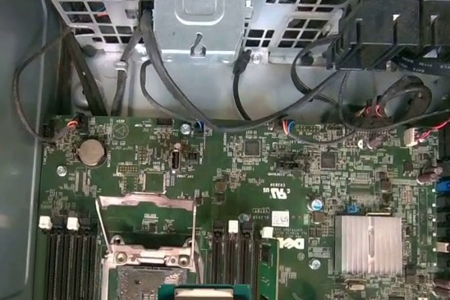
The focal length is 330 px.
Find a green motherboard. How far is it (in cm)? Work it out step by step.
Position in the image: (270, 196)
Edges: (37, 241), (436, 239)
Span in pixels = √((436 − 37)² + (241 − 239)²) = 399 px
Actual span ≈ 30.1 cm
Depth = focal length × actual span / span in pixels = 330 × 30.1 / 399 = 24.9 cm
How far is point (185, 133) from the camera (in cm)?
25.1
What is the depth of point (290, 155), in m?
0.249
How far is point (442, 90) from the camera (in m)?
0.249
